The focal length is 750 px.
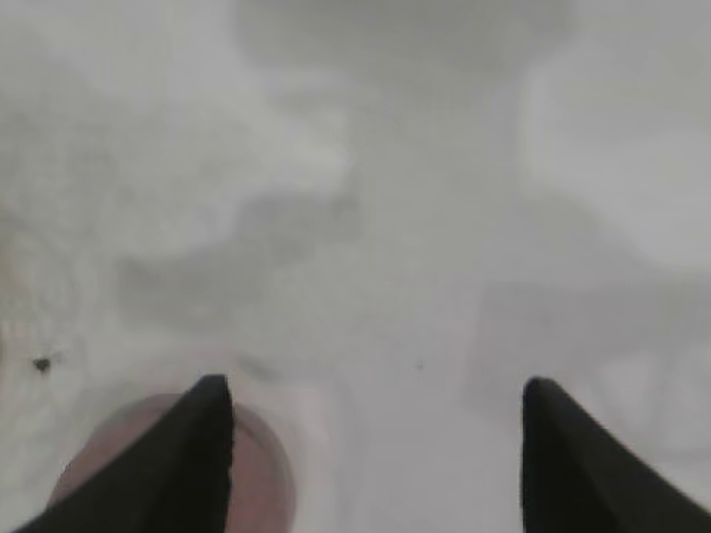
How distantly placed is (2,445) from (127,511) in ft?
0.581

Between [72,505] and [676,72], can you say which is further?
[676,72]

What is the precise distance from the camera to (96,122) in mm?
216

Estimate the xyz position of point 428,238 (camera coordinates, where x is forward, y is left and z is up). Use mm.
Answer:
(216, -21, 8)

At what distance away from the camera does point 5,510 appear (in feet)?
0.793

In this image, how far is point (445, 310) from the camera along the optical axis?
219 millimetres

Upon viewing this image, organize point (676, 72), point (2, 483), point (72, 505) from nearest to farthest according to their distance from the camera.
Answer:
point (72, 505) → point (676, 72) → point (2, 483)

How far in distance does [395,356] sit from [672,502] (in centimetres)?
14.0

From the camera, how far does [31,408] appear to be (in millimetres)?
234

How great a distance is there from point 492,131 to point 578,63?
0.096 ft

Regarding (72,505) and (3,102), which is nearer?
(72,505)

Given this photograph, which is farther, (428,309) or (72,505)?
(428,309)

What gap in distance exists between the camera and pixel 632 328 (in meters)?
0.217

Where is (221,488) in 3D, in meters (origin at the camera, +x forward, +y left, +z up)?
(0.115, 0.020, -0.033)

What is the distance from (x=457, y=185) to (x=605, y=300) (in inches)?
2.13

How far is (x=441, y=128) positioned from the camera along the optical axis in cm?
20.9

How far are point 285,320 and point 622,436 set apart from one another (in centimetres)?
10.5

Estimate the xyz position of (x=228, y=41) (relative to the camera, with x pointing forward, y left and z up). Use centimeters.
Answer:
(20.9, 3.5, 6.3)

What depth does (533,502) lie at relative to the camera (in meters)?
0.114

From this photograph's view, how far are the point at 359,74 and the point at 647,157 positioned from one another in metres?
0.084

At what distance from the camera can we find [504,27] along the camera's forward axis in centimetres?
20.3

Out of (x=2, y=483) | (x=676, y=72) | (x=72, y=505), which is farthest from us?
(x=2, y=483)

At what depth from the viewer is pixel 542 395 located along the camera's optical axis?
114 millimetres
